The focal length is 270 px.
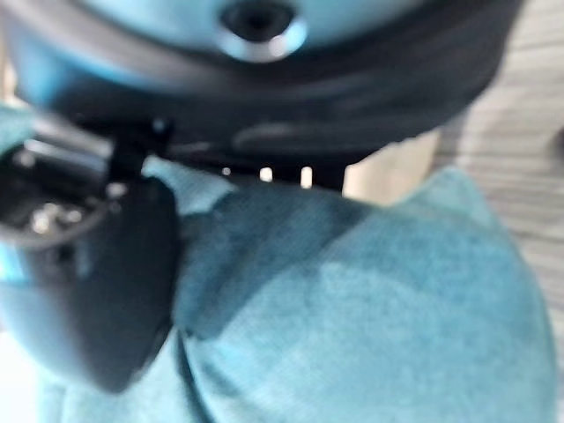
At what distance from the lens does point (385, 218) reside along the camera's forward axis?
0.296 feet

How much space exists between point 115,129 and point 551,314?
0.434m

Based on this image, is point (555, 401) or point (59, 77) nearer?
point (59, 77)

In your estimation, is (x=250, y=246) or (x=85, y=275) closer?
(x=85, y=275)

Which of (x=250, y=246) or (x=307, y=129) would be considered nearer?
(x=307, y=129)

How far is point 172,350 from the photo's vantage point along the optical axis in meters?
0.096

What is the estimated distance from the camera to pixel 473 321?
0.084 meters

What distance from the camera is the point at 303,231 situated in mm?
92

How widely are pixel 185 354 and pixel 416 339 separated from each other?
0.080 metres

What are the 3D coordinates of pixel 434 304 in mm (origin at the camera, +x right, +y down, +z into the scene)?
(49, 27, 86)

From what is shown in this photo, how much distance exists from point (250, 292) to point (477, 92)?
81 millimetres

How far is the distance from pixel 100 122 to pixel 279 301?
0.230 feet

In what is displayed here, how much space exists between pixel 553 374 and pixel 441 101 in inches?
3.68

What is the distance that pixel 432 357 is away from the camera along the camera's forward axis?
0.280 feet

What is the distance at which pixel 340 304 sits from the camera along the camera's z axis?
0.287 ft

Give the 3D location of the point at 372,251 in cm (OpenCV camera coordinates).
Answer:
(3.0, 1.0, 8.8)

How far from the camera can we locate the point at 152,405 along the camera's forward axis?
98 mm

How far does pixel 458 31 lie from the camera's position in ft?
0.141

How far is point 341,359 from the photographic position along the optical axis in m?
0.087

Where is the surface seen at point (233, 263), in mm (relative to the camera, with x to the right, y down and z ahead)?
(-17, 15, 95)

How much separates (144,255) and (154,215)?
13 millimetres
